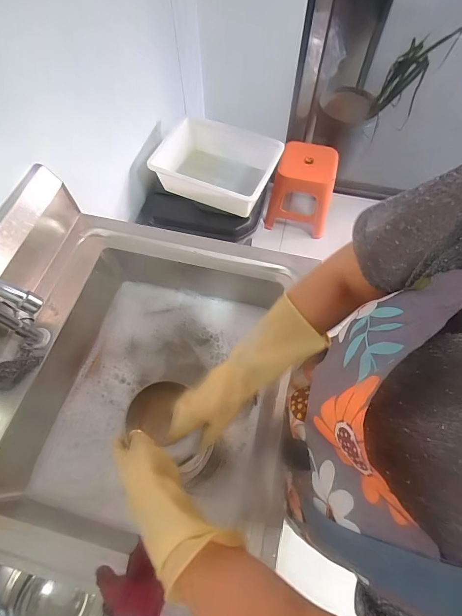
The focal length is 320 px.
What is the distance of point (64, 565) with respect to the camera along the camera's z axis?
0.467m

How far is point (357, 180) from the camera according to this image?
174.0 centimetres

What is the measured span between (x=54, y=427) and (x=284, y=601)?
1.911ft

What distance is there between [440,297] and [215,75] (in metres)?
1.305

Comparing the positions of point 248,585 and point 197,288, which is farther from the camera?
point 197,288

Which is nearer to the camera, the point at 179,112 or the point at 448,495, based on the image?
the point at 448,495

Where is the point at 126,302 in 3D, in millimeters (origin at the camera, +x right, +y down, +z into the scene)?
(-270, -16, 827)

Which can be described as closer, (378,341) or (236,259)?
(378,341)

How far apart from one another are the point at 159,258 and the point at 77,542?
500 mm

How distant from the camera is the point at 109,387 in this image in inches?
28.58

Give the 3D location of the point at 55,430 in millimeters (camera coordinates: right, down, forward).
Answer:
(-368, 256, 682)

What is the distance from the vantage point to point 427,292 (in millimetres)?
224

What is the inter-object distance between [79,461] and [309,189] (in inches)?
53.76

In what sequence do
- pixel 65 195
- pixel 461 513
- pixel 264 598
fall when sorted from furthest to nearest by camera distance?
pixel 65 195, pixel 264 598, pixel 461 513

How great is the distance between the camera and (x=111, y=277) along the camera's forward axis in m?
0.843

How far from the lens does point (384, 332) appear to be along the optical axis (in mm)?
230

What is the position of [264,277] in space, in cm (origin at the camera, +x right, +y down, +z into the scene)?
(7.1, -6.5, 66.9)

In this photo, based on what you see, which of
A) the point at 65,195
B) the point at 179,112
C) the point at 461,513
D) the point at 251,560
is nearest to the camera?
the point at 461,513

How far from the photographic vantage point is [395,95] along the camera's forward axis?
4.791ft

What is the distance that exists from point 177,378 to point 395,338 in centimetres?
58.5

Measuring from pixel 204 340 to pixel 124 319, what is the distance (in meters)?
0.213

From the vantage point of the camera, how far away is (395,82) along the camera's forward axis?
1411 millimetres

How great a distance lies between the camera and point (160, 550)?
1.050ft
